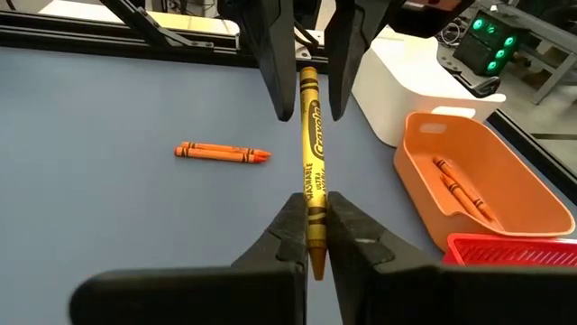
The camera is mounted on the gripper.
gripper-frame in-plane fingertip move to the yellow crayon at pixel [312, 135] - Left 0.1 cm and up 2.4 cm.
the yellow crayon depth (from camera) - 12.1 cm.
